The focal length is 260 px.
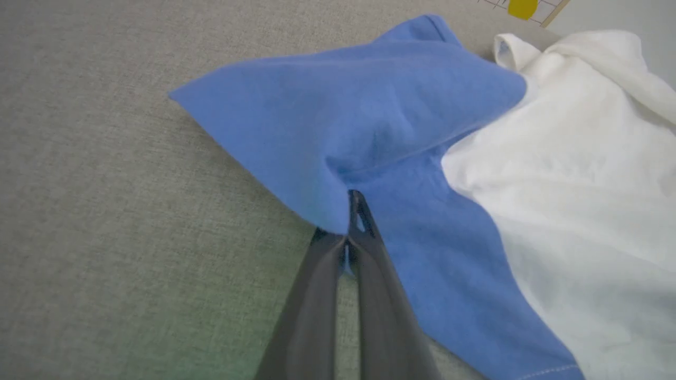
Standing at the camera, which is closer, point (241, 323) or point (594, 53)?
point (241, 323)

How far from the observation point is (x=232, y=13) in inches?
7.11

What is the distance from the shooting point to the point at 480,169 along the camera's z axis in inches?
6.26

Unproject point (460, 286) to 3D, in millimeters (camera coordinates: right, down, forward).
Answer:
(63, 53, 129)

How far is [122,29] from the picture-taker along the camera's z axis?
0.158m

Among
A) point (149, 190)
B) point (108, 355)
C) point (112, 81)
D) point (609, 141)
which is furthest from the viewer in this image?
point (609, 141)

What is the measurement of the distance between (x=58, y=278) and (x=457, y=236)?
0.578 feet

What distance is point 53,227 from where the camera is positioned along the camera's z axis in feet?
0.338

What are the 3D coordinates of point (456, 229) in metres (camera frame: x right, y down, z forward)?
(0.064, 0.026, 0.137)

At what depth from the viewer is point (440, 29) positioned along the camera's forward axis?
0.191 m

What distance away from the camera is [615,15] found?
0.798m

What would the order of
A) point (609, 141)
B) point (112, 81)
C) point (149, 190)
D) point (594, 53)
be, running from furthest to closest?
point (594, 53) → point (609, 141) → point (112, 81) → point (149, 190)

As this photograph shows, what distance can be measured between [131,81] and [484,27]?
28.6 centimetres

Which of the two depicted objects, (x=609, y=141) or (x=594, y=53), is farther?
(x=594, y=53)

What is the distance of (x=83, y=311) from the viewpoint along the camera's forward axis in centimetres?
9.3

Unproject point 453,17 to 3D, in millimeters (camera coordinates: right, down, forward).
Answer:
(109, -151, 238)

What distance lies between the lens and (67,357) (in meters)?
0.086

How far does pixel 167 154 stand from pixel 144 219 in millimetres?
33

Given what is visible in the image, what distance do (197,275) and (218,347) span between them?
28 mm

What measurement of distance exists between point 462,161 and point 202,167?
14.6 centimetres

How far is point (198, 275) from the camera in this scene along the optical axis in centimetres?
10.5

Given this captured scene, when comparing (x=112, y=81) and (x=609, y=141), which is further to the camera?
(x=609, y=141)

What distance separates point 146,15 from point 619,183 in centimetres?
34.2
